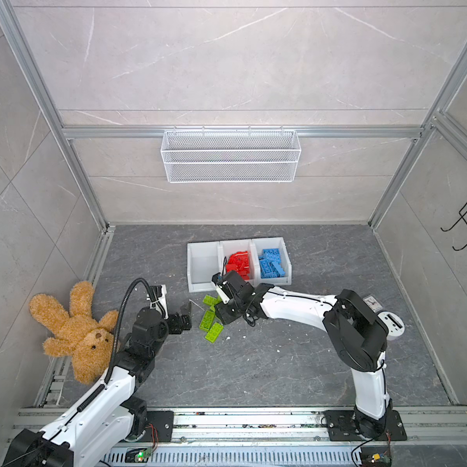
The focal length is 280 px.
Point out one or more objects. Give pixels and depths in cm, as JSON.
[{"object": "green lego brick small", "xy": [213, 335], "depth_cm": 90.8}]
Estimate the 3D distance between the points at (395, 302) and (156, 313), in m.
0.83
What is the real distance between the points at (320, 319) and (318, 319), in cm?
0.9
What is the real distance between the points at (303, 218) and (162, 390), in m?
0.88
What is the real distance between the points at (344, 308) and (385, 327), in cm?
8.0
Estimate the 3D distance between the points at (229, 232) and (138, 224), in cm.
39.9
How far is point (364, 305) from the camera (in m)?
0.54
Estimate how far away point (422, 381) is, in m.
0.83
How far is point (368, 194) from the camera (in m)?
1.16
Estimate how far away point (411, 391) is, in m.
0.81
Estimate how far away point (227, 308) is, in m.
0.83
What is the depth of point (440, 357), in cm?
90.7
